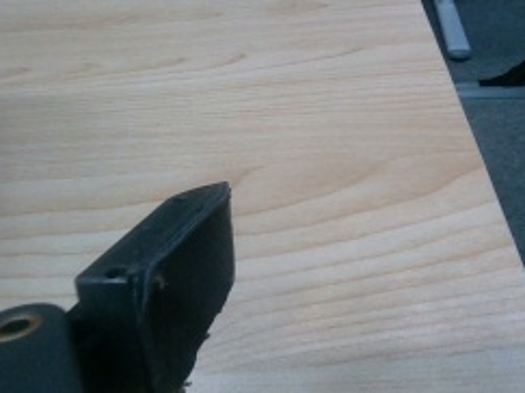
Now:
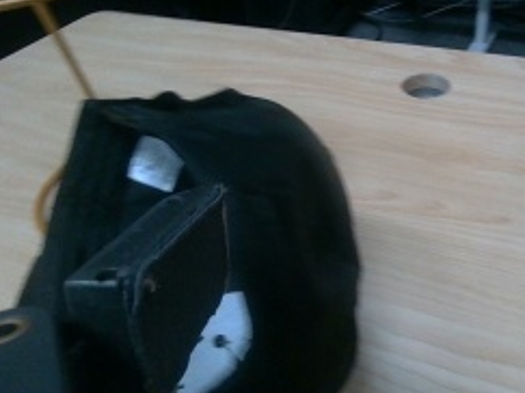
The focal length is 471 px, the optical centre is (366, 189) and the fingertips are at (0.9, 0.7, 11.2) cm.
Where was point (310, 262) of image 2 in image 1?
out of view
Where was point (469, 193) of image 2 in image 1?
[136, 46]
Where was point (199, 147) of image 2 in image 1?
out of view
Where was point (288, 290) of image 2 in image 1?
out of view
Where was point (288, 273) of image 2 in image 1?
out of view
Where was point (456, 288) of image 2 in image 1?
[105, 139]
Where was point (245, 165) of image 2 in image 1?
out of view
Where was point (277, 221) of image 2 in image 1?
out of view
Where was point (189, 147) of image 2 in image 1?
out of view
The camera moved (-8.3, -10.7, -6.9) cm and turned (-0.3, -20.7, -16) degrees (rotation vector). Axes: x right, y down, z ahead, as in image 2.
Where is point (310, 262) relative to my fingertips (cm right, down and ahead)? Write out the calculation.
In image 1: out of view, so can't triangulate
Estimated depth ≈ 17.2 cm
Right of the camera = (x − centre x) × depth ÷ focal length = (310 − 366) × 17.2 ÷ 471 = -2.0 cm
Down from the camera = (y − centre y) × depth ÷ focal length = (262 − 189) × 17.2 ÷ 471 = 2.7 cm
From the fingertips = (right, down, depth) − fingertips = (-2.0, 2.7, 17.2) − (0.9, 0.7, 11.2) = (-2.9, 2.0, 6.0) cm
Between the fingers? no
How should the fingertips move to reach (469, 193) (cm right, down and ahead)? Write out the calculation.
In image 1: (136, 46)
Lens distortion: small
Corrected for the turn = (136, 46) rotated by (0.3, 20.7, 16) degrees = (363, 25)
Disparity in y = 25 − 193 = -168 px
Pixels from centre = 25 − 189 = -164 px
Depth = (focal length × move down − pixels from centre × move ahead) ÷ disparity = (471 × (-10.7) − (-164) × (-6.9)) ÷ (-168) = (-5039.7 − 1131.6) ÷ (-168) = -6171.3 ÷ (-168) = 36.7 cm
Right of the camera = (x − centre x) × depth ÷ focal length = (469 − 366) × 36.7 ÷ 471 = 8.0 cm
Down from the camera = (y − centre y) × depth ÷ focal length = (193 − 189) × 36.7 ÷ 471 = 0.3 cm
From the fingertips = (right, down, depth) − fingertips = (8.0, 0.3, 36.7) − (0.9, 0.7, 11.2) = (7.1, -0.4, 25.5) cm
Between the fingers? no
